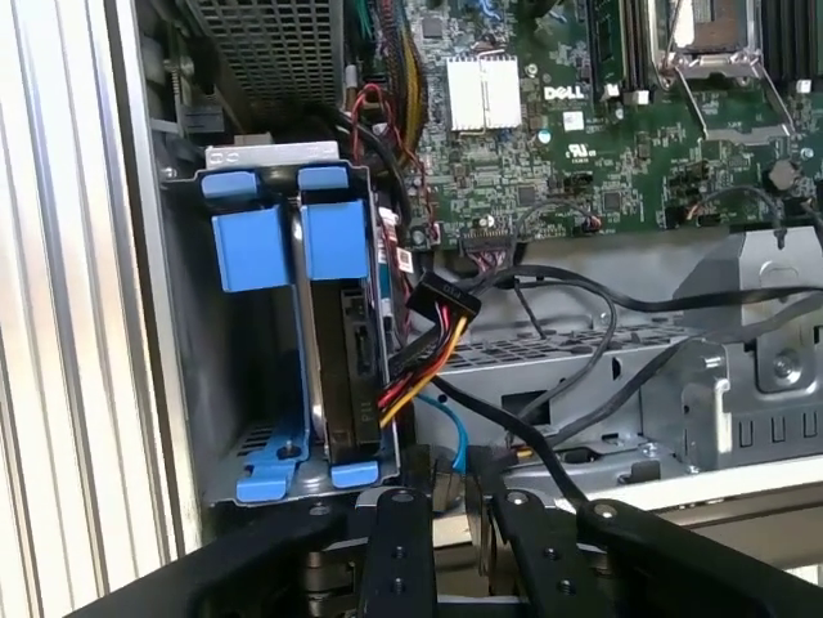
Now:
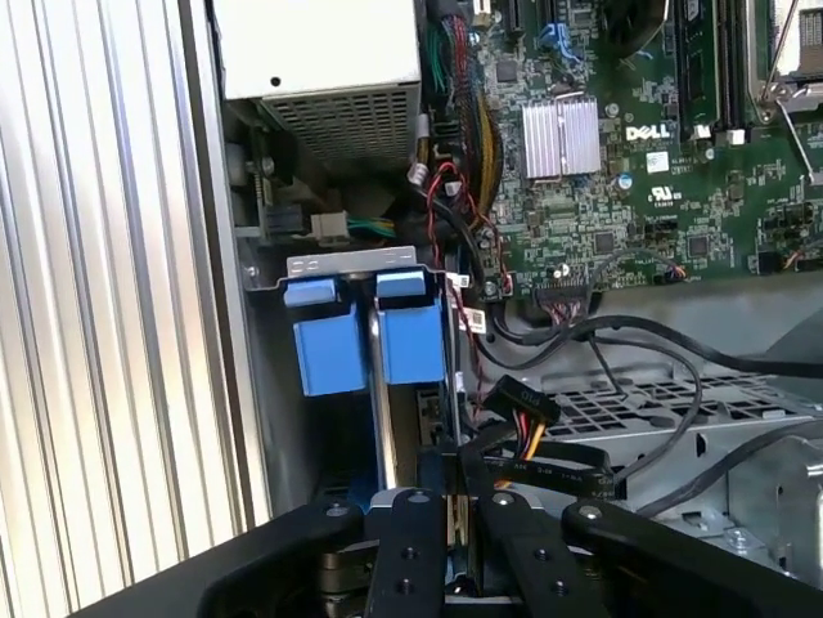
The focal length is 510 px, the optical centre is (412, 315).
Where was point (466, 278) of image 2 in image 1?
[394, 217]
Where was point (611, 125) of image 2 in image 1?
[531, 85]
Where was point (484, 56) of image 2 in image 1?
[410, 11]
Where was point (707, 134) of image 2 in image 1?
[616, 93]
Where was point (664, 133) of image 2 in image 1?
[578, 94]
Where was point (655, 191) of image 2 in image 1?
[572, 148]
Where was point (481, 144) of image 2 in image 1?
[406, 79]
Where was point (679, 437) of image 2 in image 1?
[596, 360]
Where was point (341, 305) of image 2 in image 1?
[263, 201]
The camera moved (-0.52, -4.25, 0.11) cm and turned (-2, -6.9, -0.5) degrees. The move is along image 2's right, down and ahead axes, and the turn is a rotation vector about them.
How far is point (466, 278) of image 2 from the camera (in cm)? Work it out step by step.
In image 1: (394, 217)
Lens distortion: small
Corrected for the turn = (394, 217) rotated by (2, 6.9, 0.5) degrees = (457, 198)
Shift in y = 198 - 278 = -80 px
Pixels from centre = 198 - 315 = -117 px
Depth = (focal length × move down - pixels from centre × move ahead) / shift = (510 × (-4.25) - (-117) × 0.11) / (-80) = (-2167.5 - (-12.87)) / (-80) = -2154.63 / (-80) = 26.9 cm
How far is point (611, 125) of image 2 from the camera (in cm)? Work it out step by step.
In image 1: (531, 85)
Lens distortion: small
Corrected for the turn = (531, 85) rotated by (2, 6.9, 0.5) degrees = (603, 56)
Shift in y = 56 - 125 = -69 px
Pixels from centre = 56 - 315 = -259 px
Depth = (focal length × move down - pixels from centre × move ahead) / shift = (510 × (-4.25) - (-259) × 0.11) / (-69) = (-2167.5 - (-28.49)) / (-69) = -2139.01 / (-69) = 31.0 cm
